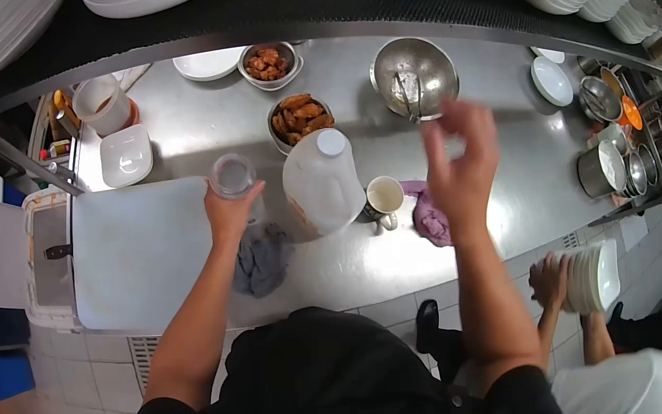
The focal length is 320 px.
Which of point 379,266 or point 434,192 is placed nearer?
point 434,192

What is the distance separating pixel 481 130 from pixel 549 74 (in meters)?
1.10

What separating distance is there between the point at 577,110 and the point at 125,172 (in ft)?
5.54

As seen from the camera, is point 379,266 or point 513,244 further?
point 513,244

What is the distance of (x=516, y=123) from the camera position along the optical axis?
37.64 inches

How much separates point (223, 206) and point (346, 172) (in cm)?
21.4

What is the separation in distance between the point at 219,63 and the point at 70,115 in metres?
0.47

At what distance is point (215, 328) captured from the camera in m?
0.43

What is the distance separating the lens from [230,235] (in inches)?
20.12

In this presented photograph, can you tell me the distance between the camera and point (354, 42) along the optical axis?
3.216 feet

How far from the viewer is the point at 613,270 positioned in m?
0.55

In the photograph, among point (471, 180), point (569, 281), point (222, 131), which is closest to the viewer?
point (471, 180)

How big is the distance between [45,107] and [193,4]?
122.4cm

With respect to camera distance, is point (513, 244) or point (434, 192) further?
point (513, 244)

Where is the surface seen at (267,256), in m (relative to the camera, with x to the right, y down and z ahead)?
(-0.138, 0.110, 0.684)

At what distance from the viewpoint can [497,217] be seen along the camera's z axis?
0.83m

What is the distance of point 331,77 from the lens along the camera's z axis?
3.053 ft

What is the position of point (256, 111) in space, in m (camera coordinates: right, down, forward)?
(-0.196, -0.246, 0.790)

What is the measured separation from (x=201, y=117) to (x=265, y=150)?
0.20 metres

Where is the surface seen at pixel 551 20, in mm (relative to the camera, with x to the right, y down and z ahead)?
(393, -314, 385)

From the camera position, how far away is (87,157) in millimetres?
711

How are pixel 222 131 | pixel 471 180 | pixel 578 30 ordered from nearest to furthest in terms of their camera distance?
pixel 471 180 < pixel 578 30 < pixel 222 131

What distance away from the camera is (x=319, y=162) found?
1.625 feet
